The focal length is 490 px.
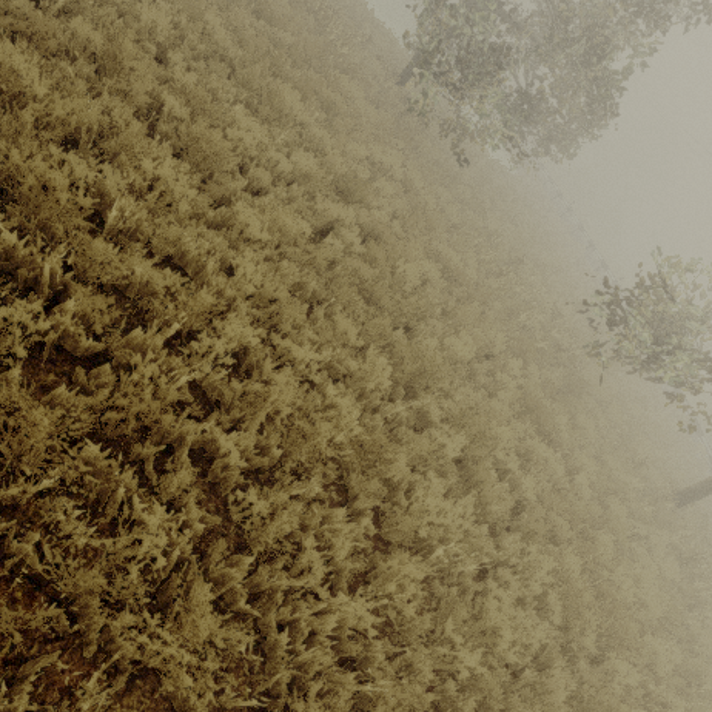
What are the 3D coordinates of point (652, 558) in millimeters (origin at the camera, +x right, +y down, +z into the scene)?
(6423, 4397, 10548)

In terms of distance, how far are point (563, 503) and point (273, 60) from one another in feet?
33.5

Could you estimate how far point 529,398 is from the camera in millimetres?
9464

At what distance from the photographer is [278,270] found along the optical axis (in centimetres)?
641

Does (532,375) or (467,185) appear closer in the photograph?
(532,375)

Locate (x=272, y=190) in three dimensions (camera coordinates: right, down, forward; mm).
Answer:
(-1237, -2432, 7366)

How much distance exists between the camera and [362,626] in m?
4.05

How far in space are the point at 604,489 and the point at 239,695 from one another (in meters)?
8.82

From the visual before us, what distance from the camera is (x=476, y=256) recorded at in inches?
522

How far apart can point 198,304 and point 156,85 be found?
3.69 meters

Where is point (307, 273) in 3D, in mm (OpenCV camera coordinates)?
(-678, -1145, 6952)

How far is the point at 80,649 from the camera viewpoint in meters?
2.95

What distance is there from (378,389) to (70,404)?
363 cm

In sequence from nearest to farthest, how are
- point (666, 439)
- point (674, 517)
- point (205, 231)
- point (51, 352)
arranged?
point (51, 352), point (205, 231), point (674, 517), point (666, 439)

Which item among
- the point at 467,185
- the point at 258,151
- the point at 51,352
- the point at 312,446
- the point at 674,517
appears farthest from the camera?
the point at 467,185

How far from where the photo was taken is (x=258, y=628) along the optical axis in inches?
150

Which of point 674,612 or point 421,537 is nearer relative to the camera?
point 421,537

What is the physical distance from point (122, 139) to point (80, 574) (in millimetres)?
4442

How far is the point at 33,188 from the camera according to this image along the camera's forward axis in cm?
399

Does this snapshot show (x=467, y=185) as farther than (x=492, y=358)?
Yes

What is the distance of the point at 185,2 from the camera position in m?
8.39

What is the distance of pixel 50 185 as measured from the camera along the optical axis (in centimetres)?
402

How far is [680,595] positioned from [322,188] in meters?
11.2
